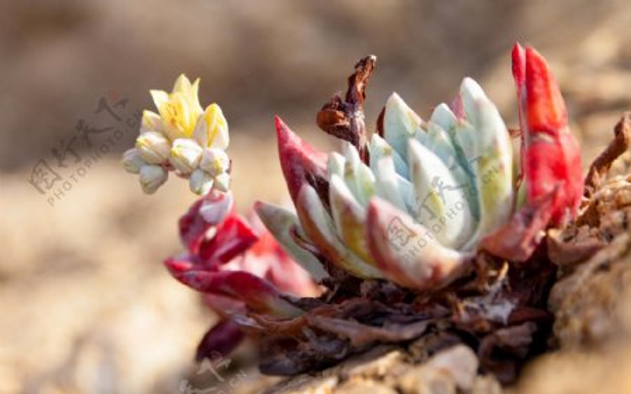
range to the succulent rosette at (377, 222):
8.8 in
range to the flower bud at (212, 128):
10.3 in
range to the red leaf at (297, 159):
9.9 in
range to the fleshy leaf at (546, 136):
9.1 in
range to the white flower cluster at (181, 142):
10.3 in
